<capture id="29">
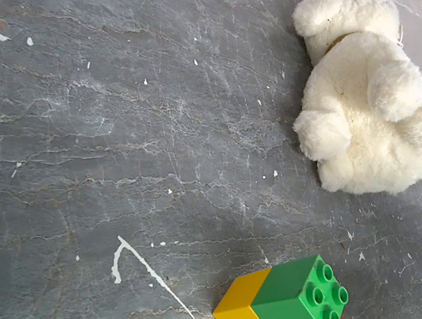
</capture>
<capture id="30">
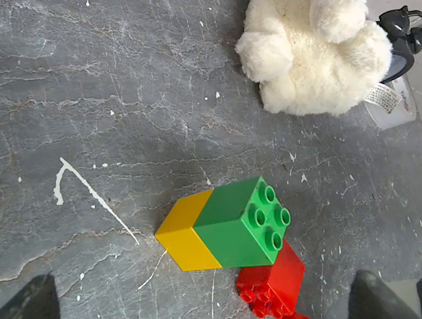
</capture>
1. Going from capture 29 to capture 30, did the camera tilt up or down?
Down
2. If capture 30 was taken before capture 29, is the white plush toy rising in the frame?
No
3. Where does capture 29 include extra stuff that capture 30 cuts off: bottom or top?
Top
